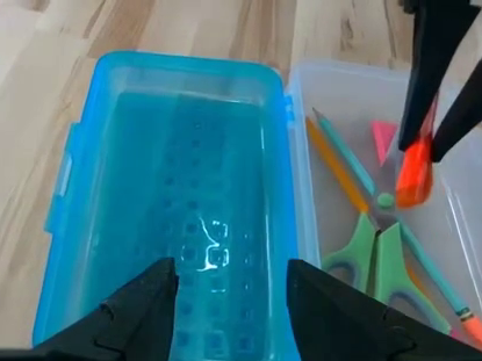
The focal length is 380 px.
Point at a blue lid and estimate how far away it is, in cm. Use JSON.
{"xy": [178, 197], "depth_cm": 25.8}
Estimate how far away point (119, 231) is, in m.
0.243
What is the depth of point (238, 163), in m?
0.275
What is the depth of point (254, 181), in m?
0.270
